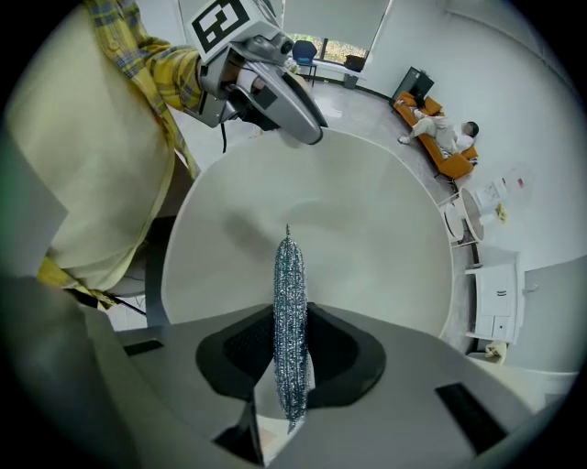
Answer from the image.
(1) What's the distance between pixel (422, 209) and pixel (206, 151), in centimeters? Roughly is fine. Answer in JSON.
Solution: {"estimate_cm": 173}
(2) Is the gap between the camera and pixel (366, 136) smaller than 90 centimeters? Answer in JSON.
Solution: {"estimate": false}
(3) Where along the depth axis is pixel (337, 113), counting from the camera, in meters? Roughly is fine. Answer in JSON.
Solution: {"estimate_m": 1.62}
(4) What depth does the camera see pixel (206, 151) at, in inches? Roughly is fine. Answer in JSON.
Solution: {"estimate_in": 47}
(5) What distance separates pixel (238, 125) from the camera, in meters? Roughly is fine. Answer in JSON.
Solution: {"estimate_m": 1.31}
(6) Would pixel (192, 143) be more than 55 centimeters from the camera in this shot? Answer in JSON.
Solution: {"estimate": true}
